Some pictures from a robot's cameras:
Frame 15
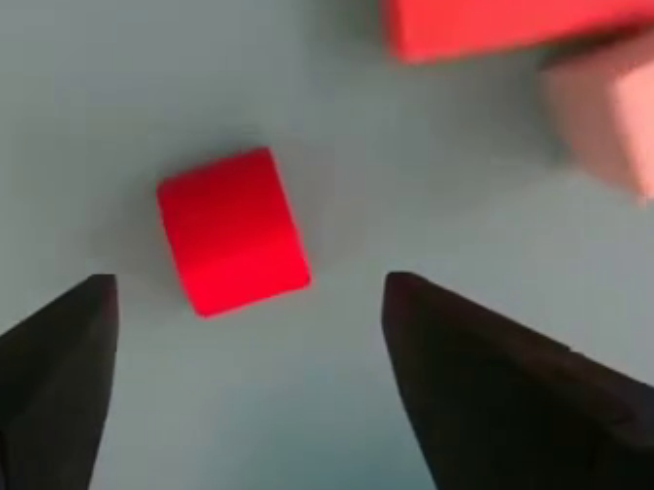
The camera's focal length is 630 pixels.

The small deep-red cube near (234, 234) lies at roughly fifteen centimetres from the camera.
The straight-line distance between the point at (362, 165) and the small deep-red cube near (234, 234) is four centimetres.
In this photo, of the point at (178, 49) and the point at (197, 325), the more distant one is the point at (197, 325).
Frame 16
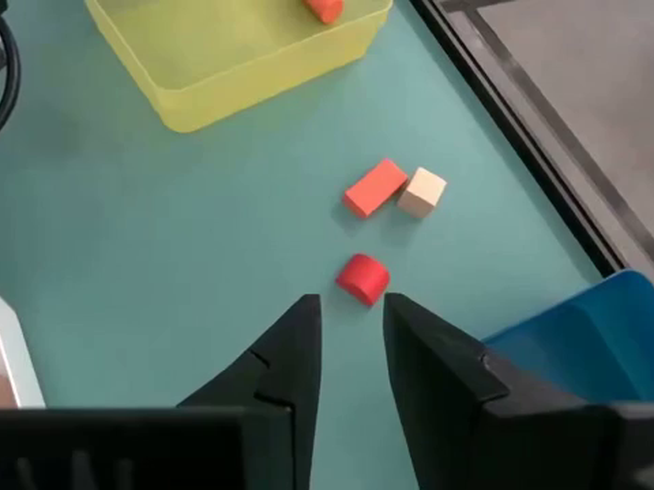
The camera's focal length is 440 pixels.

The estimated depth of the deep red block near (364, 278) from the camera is thirty-seven centimetres.
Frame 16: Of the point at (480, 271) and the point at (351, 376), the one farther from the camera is the point at (480, 271).
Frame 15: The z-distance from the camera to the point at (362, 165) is seventeen centimetres.
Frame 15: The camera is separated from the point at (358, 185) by seventeen centimetres.
